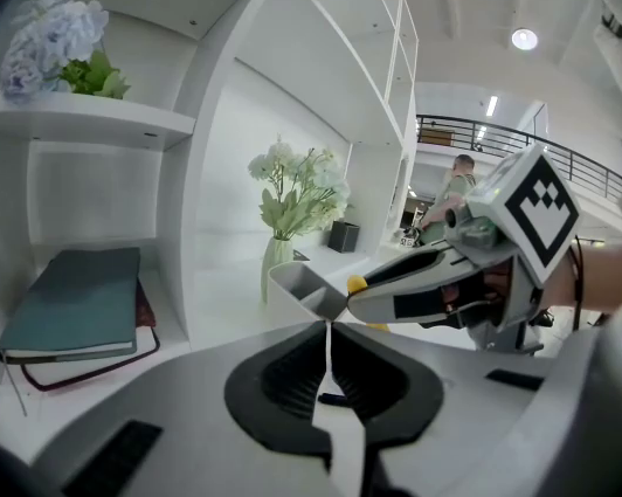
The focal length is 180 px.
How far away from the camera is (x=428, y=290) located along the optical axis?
0.331 ft

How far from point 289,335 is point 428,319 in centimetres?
9.6

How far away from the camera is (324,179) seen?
0.793ft

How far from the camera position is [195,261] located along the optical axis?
0.386 metres

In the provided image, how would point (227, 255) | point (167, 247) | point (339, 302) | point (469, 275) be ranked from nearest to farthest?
point (469, 275), point (167, 247), point (339, 302), point (227, 255)

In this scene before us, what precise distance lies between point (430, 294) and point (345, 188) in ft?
0.690

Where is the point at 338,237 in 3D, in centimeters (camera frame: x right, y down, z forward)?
(11.4, -4.3, 72.5)

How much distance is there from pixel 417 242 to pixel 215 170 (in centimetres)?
142.1

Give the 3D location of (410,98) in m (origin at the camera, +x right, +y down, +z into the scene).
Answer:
(0.413, -0.632, 0.527)

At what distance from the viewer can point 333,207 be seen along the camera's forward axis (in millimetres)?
329

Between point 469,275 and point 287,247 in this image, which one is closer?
point 469,275

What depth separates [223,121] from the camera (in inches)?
13.01

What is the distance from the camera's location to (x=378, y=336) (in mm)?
85

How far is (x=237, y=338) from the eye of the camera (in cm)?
23.8

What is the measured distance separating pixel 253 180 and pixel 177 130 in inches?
13.75

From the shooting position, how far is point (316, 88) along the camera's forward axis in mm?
363

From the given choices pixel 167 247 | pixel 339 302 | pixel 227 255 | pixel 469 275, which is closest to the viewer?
pixel 469 275

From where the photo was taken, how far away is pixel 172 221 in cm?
17.5

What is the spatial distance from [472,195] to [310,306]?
25.6cm

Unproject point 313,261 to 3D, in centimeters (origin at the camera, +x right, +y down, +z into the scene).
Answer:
(0.9, 4.1, 56.2)

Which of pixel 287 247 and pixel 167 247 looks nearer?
pixel 167 247

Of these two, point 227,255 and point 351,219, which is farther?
point 351,219

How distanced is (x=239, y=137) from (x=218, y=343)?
433 millimetres
